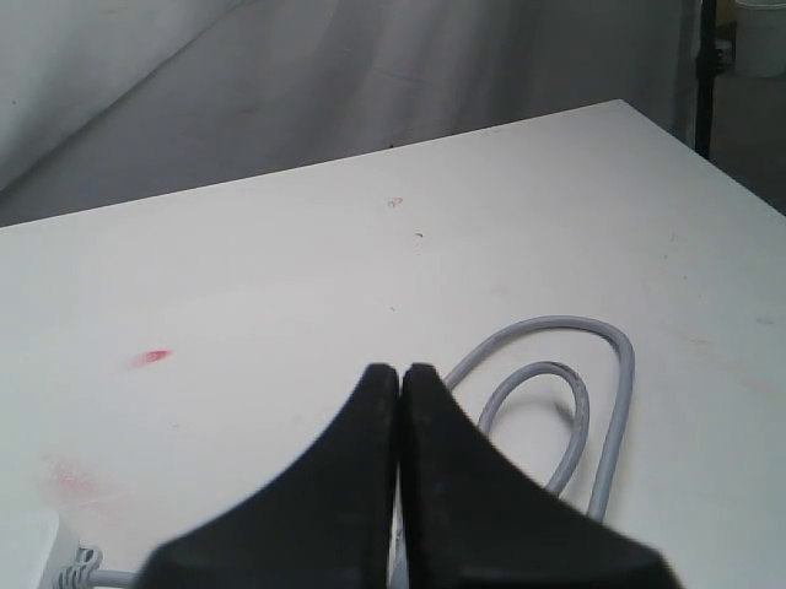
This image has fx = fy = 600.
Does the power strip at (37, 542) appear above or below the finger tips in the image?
below
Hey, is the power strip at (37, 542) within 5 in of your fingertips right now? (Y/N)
N
